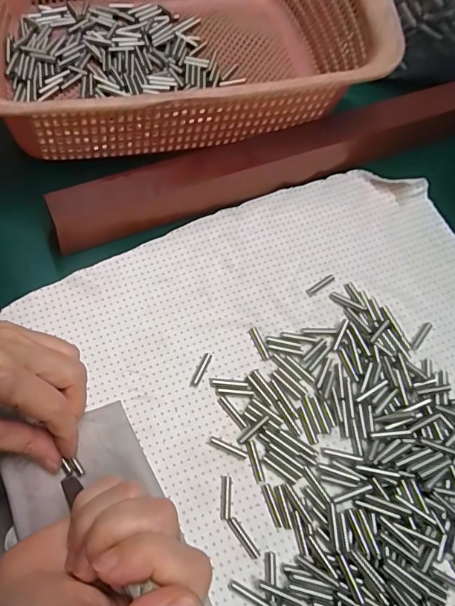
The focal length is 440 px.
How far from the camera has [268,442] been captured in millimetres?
267

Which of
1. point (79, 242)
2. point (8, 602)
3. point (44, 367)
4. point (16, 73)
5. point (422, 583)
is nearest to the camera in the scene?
point (8, 602)

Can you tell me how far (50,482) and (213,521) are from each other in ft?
0.308

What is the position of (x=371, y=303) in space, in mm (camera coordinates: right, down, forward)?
(93, 2, 330)

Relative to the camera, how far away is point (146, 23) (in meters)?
0.405

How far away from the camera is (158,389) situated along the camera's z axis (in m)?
0.270

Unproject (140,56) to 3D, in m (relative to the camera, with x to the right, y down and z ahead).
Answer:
(-0.080, -0.214, 0.386)

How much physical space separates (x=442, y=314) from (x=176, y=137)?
22.4 centimetres

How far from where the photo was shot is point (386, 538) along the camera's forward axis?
253 mm

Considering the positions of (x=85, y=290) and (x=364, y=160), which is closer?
(x=85, y=290)

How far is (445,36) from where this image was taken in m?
0.390

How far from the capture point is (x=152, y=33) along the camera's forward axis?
1.315 feet

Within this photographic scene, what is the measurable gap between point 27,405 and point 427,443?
0.751 ft

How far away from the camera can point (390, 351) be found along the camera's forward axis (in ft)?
1.022

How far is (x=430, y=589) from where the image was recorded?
0.817 feet

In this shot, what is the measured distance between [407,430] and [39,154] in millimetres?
305

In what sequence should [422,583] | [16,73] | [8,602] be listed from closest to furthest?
[8,602], [422,583], [16,73]

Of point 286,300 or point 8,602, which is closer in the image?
point 8,602

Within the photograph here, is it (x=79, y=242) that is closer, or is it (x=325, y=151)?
(x=79, y=242)

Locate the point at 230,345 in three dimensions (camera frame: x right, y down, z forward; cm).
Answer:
(-0.2, 2.9, 29.4)

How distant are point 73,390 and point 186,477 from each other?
0.084m

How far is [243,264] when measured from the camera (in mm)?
326

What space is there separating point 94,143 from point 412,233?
0.806ft
